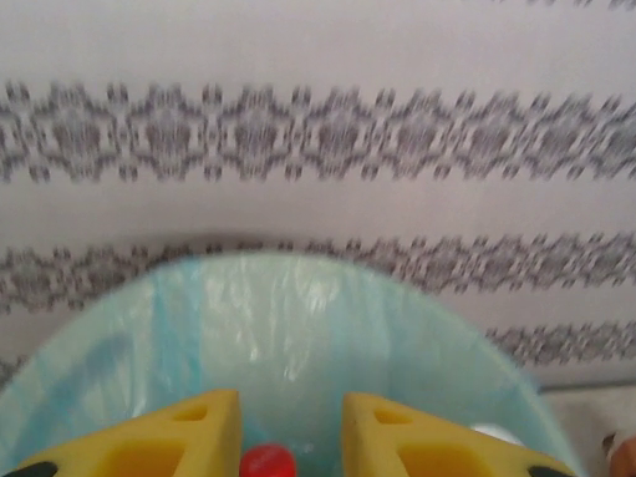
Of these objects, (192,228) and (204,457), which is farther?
(192,228)

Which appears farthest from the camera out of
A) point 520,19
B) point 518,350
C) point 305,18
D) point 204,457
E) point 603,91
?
point 518,350

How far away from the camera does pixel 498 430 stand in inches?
9.90

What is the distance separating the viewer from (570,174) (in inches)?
16.59

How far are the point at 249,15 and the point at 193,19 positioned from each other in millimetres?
33

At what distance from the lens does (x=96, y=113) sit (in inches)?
12.15

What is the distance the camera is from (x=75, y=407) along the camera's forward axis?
267 millimetres

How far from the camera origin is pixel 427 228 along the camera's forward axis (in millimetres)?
432

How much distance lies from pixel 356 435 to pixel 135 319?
235mm

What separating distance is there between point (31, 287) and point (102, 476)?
0.387m

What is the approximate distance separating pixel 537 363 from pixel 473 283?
19.3cm

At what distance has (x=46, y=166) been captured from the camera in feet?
1.065

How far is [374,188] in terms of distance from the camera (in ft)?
1.285

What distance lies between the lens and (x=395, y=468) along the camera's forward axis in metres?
0.064

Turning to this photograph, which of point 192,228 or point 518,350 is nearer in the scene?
point 192,228

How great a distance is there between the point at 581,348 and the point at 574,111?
340 mm

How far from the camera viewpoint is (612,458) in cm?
52.4

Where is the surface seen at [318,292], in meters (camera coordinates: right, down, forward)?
(0.000, 0.034, 0.314)

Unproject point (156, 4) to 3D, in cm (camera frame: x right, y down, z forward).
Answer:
(-9.4, -13.5, 27.5)

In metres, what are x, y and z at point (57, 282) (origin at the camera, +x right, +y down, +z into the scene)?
(-0.215, 0.036, 0.391)

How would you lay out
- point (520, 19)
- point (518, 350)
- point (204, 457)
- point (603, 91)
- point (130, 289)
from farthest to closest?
point (518, 350) > point (603, 91) > point (520, 19) > point (130, 289) > point (204, 457)

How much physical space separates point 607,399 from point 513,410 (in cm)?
47.3

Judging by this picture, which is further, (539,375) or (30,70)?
(539,375)
